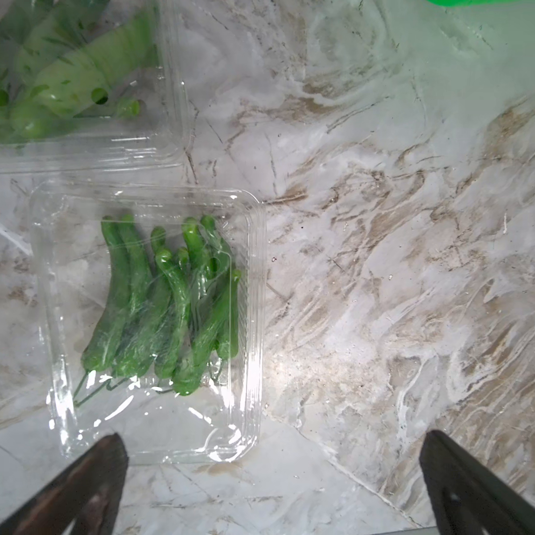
Can I get the width of the container @ (204, 426) (inches)?

6.9

Find the distance between the container @ (204, 426) and the camera. In inches, please.

10.7

